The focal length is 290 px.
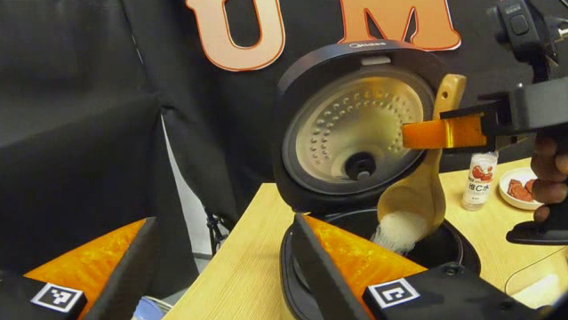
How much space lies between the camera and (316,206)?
16.42 inches

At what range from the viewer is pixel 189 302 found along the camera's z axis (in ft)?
1.40

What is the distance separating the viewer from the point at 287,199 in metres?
0.40

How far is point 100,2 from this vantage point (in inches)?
25.15

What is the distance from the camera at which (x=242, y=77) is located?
83.0 centimetres

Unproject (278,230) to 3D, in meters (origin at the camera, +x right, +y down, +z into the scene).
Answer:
(-0.006, 0.185, 0.639)

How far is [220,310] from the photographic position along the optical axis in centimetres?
41.2

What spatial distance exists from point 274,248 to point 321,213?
7.97 inches

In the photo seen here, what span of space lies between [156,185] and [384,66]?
897 millimetres

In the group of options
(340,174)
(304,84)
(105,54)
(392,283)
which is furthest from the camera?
(105,54)

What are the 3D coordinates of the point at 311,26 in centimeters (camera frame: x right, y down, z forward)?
(9.2, -40.6, 69.7)

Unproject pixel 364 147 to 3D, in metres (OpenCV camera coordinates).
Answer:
(0.107, -0.015, 0.369)

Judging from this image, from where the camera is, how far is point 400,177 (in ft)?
1.31

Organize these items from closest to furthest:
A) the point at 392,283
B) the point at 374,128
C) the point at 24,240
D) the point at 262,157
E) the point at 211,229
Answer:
1. the point at 392,283
2. the point at 374,128
3. the point at 24,240
4. the point at 262,157
5. the point at 211,229

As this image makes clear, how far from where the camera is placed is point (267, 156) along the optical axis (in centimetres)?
97.4

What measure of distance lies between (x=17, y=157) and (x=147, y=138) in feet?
1.56

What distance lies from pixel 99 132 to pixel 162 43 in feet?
1.37

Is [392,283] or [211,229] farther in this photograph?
[211,229]

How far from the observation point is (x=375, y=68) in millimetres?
269

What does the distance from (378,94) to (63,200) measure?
74.4cm

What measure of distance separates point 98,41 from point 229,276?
0.82 m

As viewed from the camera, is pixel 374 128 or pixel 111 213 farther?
pixel 111 213

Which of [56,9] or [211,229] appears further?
[211,229]
